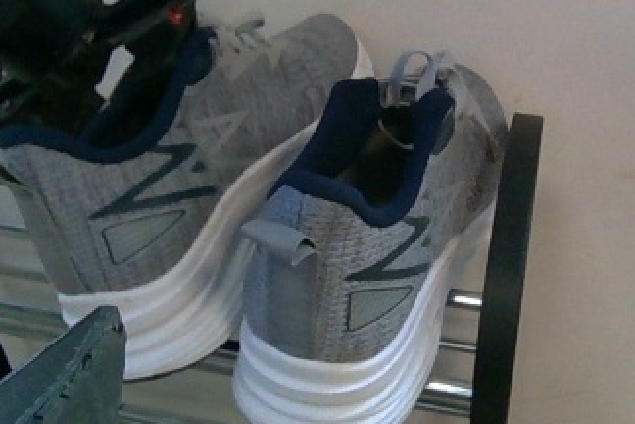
How far must the jaws travel forward to reach the level of the sneaker at (369,218)?
Options: 0.317 m | 0.168 m
0.168 m
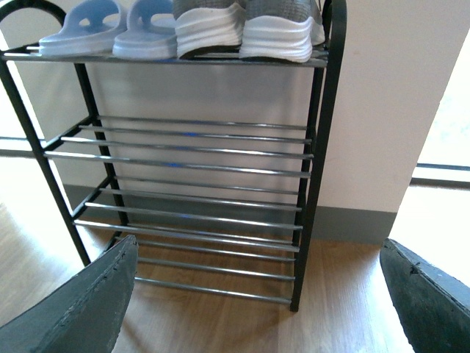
How far must the jaws travel forward to reach the level of the sneaker at (209,25)?
Options: 0.515 m | 0.345 m
0.345 m
